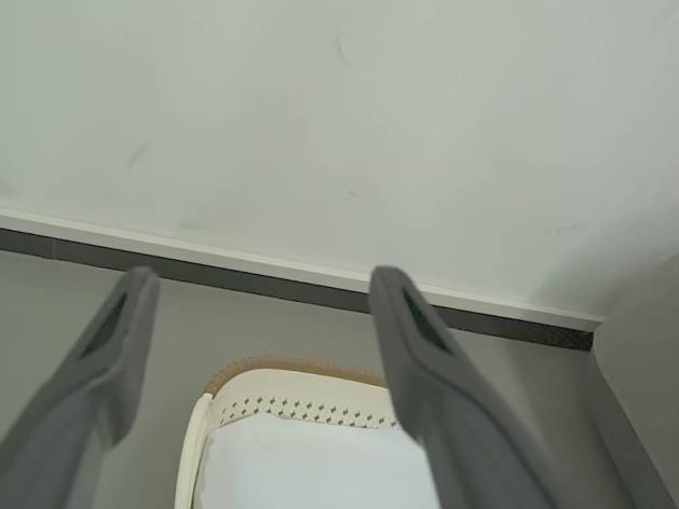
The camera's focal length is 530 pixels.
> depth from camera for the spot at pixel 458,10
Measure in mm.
Its depth is about 573mm.
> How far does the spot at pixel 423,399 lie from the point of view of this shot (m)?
0.084m or so.
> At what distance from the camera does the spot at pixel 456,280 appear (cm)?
It's roughly 82.2cm from the lens.
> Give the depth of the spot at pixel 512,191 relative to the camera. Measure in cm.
Depth: 72.9cm.
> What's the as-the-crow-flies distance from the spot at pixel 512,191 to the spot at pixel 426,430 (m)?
Roughly 0.687m.
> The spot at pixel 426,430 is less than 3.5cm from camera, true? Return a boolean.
false
